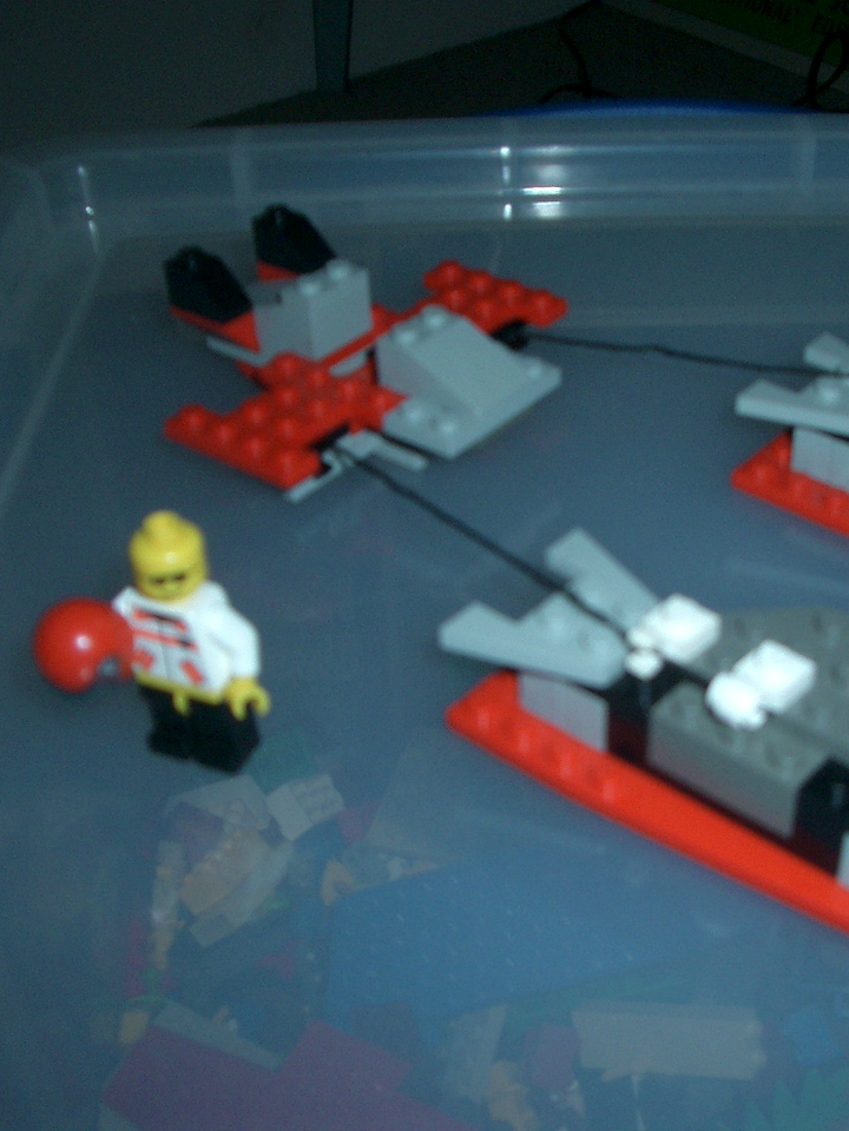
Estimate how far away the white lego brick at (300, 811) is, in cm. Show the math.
Edge pixels: (270, 814), (331, 779)
Real span ≈ 2.3 cm
Span in the image = √((331 − 270)² + (814 − 779)²) = 70 px
Focal length ≈ 1530 px
Depth = focal length × real span / span in the image = 1530 × 2.3 / 70 = 50.3 cm
